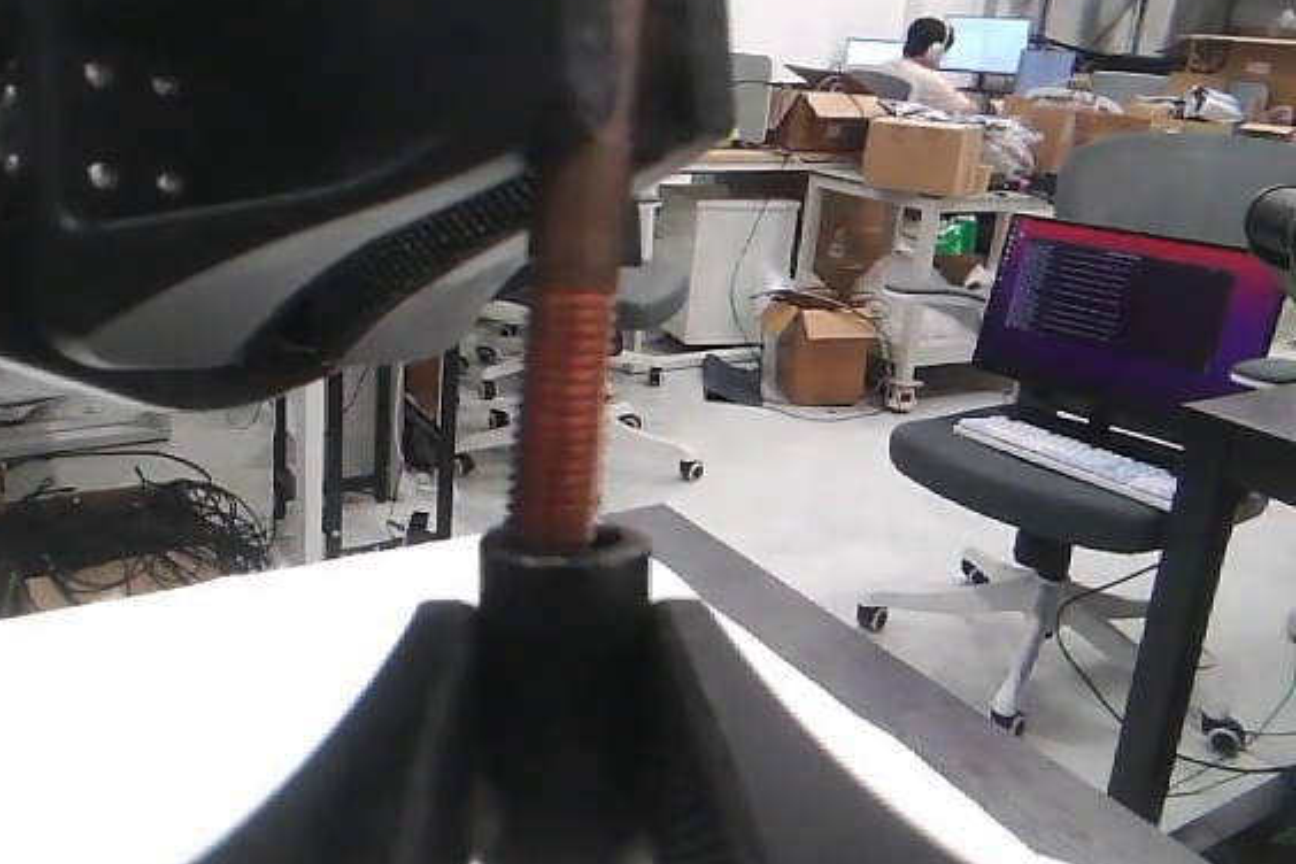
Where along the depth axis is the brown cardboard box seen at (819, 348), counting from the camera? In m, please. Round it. 3.46 meters
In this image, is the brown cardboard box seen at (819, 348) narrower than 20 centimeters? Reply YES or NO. NO
